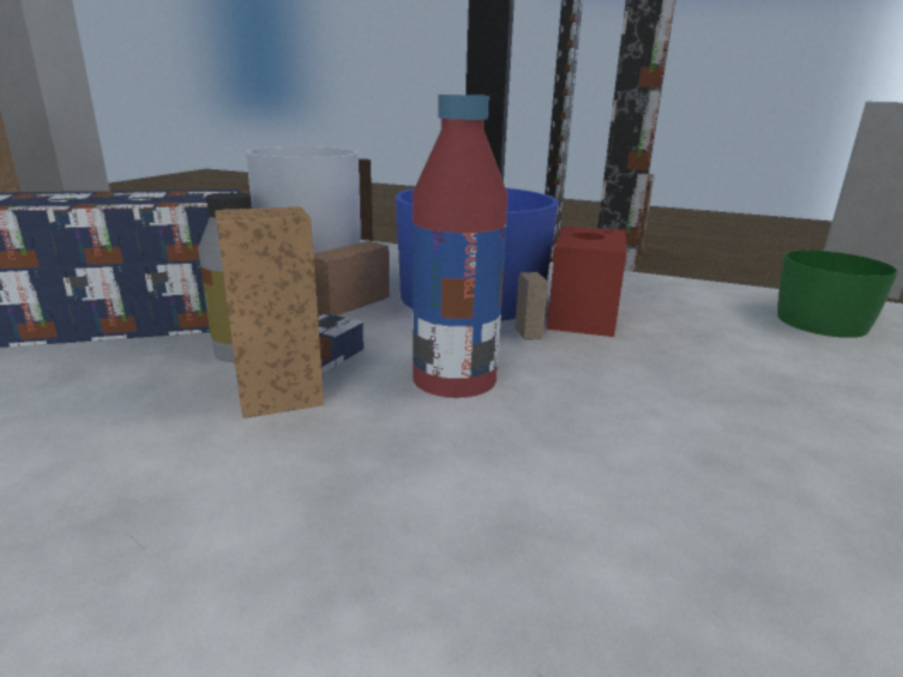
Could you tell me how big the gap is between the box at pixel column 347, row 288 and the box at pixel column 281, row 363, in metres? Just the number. 0.127
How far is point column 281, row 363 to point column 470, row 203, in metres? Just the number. 0.149
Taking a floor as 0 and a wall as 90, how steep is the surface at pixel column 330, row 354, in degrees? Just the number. 90
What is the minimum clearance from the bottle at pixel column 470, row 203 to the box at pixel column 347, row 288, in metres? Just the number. 0.128
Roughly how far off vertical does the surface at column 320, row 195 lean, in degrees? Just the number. 0
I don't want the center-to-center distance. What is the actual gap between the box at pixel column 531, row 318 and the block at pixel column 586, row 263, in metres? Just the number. 0.011
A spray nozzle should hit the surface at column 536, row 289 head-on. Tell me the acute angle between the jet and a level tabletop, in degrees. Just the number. 1
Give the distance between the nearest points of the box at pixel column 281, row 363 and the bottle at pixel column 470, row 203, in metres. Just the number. 0.065
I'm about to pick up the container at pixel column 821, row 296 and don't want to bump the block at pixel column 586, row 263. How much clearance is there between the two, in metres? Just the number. 0.145
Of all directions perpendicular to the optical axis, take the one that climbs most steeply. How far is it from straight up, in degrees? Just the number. 23
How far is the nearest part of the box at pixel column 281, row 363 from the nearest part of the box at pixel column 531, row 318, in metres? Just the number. 0.178
